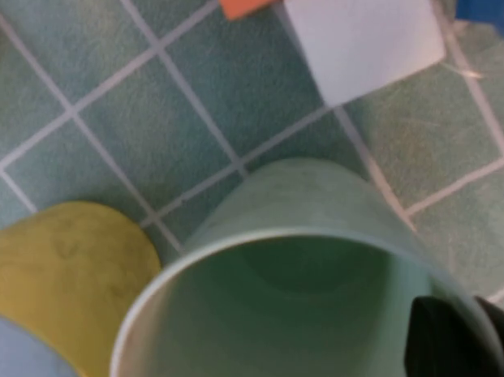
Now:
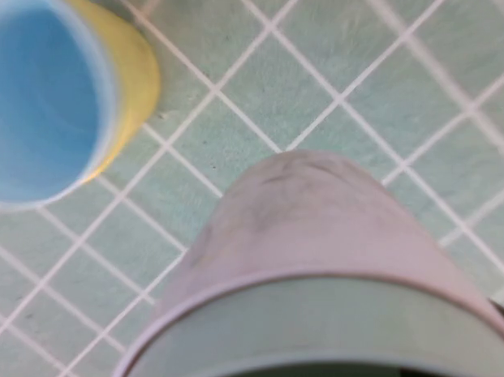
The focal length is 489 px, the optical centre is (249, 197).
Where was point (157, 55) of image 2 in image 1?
[157, 263]
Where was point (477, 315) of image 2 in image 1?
on the gripper
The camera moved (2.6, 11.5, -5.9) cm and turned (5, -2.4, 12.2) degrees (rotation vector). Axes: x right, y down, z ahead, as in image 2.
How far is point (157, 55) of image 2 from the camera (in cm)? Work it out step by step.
Match in image 1: (157, 263)
Lens distortion: small
With the camera's turn undone = (157, 263) rotated by (-5, 2.4, -12.2) degrees = (197, 322)
Parallax in y = 322 - 55 = 267 px
Pixels from centre = 322 - 197 = 125 px
Depth = (focal length * move down - pixels from centre * move ahead) / parallax = (489 * 11.5 - 125 * (-5.9)) / 267 = (5623.5 - (-737.5)) / 267 = 6361 / 267 = 23.8 cm
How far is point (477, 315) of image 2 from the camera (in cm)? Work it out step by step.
Match in image 1: it moves with the camera, so can't triangulate
Depth by eye ≈ 10.4 cm
